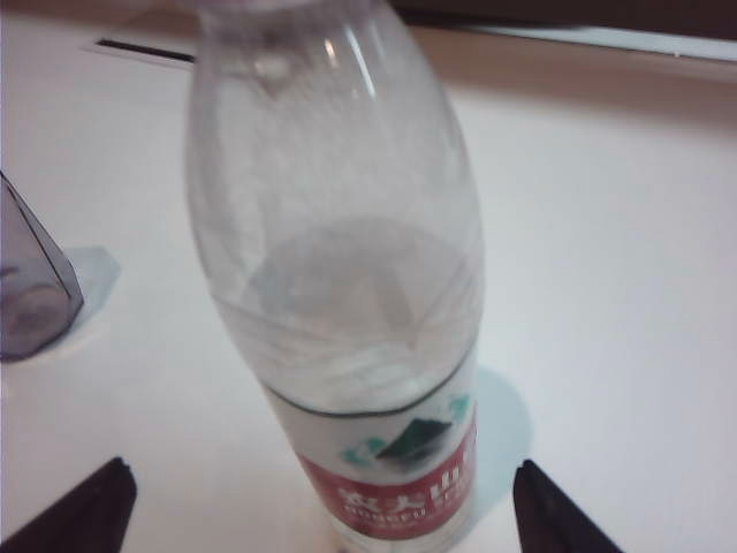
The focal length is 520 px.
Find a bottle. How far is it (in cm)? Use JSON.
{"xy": [331, 192], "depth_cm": 37.3}
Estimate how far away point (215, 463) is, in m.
0.25
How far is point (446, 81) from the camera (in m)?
0.46
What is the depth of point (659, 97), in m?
0.40
